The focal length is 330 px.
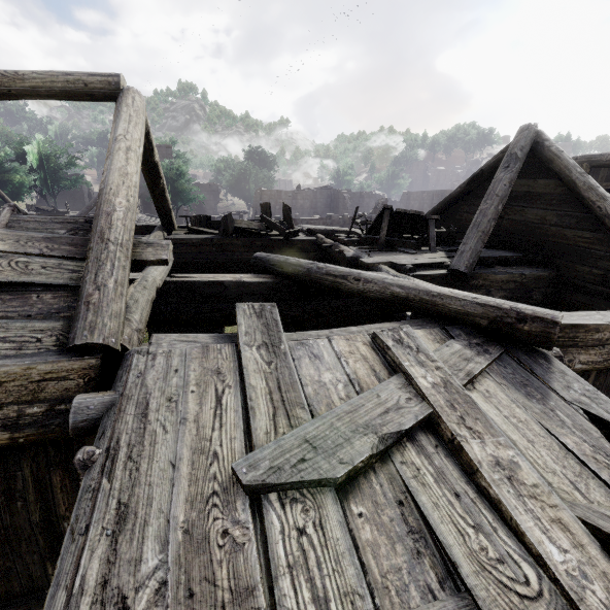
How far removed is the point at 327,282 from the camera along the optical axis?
5.35 metres

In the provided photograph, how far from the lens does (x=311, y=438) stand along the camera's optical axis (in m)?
2.44

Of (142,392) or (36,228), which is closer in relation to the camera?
(142,392)

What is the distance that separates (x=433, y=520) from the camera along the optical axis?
2.08m

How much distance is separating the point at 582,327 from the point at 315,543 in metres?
5.09

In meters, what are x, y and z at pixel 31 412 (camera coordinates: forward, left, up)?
(2.96, 2.49, -0.98)

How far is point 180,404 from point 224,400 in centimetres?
35

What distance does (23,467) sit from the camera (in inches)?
126

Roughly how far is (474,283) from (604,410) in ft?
14.4

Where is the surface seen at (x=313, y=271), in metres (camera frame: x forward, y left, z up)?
(5.53, -0.14, 0.56)

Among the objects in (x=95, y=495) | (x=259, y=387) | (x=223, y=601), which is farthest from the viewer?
(x=259, y=387)

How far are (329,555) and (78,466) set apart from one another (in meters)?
1.76

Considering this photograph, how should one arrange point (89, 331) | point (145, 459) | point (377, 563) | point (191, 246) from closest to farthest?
point (377, 563), point (145, 459), point (89, 331), point (191, 246)

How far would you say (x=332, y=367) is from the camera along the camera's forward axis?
10.8 feet

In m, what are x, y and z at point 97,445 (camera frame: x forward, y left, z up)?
(2.39, 1.52, -1.03)

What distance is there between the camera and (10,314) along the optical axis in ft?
10.8

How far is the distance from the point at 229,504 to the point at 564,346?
205 inches

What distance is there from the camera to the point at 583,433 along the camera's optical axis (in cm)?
292

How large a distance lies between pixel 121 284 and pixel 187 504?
2.43 m

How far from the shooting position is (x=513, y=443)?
8.96ft

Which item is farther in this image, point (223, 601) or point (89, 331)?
point (89, 331)

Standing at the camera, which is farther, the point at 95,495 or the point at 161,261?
the point at 161,261

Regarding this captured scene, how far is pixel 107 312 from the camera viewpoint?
3.24 meters
